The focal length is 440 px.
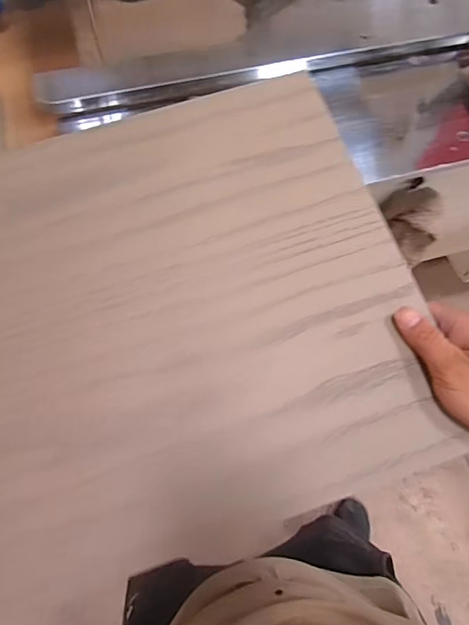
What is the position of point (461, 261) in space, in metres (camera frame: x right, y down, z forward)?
(0.668, -0.158, 1.352)

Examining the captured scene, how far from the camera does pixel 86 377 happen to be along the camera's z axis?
33.2 cm

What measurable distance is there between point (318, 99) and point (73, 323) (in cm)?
30.0

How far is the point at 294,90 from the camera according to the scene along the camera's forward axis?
16.17 inches

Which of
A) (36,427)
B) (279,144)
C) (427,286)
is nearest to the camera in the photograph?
(36,427)

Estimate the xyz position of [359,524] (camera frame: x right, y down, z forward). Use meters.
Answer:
(0.317, 0.544, 1.186)

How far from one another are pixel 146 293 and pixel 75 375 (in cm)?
8.5

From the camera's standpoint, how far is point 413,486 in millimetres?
1316

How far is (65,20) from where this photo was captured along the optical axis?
65.6 centimetres

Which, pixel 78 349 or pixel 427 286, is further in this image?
pixel 427 286

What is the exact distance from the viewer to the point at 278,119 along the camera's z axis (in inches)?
16.00

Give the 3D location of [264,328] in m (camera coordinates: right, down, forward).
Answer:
(0.022, 0.011, 0.348)

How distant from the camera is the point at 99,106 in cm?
50.4

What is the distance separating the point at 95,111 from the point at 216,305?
0.321 meters

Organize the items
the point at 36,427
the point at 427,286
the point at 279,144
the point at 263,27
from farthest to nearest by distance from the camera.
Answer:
the point at 427,286
the point at 263,27
the point at 279,144
the point at 36,427

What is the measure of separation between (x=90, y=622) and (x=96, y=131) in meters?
1.213

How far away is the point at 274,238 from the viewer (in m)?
0.373

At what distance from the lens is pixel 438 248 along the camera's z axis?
104.2 cm

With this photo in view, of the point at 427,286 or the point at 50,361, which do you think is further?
the point at 427,286

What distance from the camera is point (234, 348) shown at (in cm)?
34.1

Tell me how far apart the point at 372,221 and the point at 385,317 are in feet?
0.272

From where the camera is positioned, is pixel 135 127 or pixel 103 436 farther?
pixel 135 127

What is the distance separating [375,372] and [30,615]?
3.994 feet
